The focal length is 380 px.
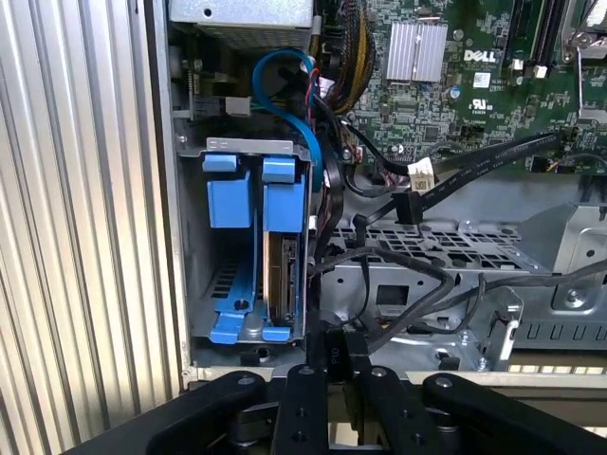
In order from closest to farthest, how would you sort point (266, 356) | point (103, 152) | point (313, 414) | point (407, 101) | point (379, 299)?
1. point (313, 414)
2. point (266, 356)
3. point (379, 299)
4. point (407, 101)
5. point (103, 152)

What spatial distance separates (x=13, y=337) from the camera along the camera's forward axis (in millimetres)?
403

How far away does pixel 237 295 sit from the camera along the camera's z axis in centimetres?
26.7

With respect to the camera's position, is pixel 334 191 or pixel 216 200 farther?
pixel 334 191

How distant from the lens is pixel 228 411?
0.100m

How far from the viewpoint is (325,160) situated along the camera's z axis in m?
0.232

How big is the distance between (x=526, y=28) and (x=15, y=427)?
660 mm

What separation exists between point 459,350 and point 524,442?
18.6cm

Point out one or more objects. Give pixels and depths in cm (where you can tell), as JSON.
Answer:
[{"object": "blue cable", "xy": [316, 160]}, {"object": "disk", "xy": [278, 275], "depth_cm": 21.7}, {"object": "perforated metal cage", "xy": [446, 248], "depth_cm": 31.5}, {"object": "black wire", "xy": [433, 297]}]

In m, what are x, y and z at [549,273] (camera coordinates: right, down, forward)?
(0.183, 0.031, 0.276)

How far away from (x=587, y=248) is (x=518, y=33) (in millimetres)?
169

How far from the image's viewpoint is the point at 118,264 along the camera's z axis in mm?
385

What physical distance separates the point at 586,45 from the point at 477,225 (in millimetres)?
165

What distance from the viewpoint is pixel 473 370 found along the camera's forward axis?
0.789ft

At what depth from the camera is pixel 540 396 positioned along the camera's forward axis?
230 mm

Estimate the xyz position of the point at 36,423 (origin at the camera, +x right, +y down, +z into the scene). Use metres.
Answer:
(-0.319, 0.229, 0.442)

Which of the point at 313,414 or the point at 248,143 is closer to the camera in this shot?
the point at 313,414

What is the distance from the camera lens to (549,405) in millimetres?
230
